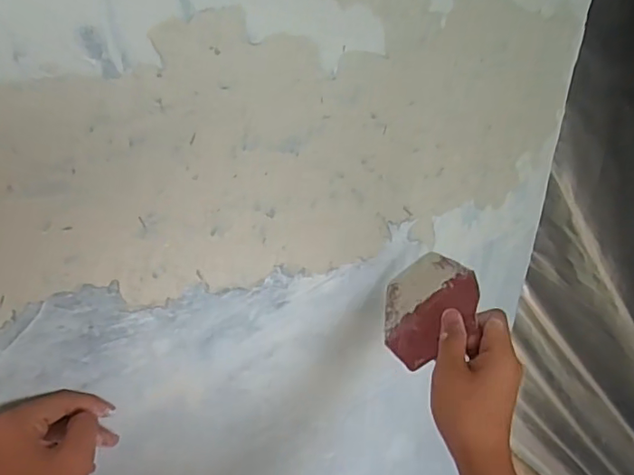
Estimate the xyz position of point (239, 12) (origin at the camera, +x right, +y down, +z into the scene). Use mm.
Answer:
(-50, -144, 333)

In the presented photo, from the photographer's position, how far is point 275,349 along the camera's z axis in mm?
491

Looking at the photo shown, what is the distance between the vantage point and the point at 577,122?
2.367 feet

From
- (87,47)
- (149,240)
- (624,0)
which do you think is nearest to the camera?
(87,47)

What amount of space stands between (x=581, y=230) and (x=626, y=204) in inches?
3.83

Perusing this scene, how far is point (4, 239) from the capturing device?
1.029 ft

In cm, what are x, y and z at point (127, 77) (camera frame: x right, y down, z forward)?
(-11.4, -9.7, 31.3)

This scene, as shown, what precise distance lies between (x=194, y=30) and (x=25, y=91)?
104 mm

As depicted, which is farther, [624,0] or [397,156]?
[624,0]

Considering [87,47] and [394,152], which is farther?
[394,152]

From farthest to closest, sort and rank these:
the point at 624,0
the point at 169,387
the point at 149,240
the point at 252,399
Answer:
the point at 624,0, the point at 252,399, the point at 169,387, the point at 149,240

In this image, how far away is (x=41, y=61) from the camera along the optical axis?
284 millimetres

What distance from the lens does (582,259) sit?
0.85m

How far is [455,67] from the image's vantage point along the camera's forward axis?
1.515 ft

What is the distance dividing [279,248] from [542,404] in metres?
1.00

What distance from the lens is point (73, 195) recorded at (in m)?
0.33

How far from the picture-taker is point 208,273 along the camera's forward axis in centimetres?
41.2

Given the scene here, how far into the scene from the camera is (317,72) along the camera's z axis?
15.19 inches

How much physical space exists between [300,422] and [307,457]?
0.242 ft

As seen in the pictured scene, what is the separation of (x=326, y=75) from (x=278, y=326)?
0.23 meters

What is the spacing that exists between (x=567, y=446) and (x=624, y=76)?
2.898 ft

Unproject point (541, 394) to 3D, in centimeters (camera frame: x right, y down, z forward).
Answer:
(50.5, 35.3, 118.2)
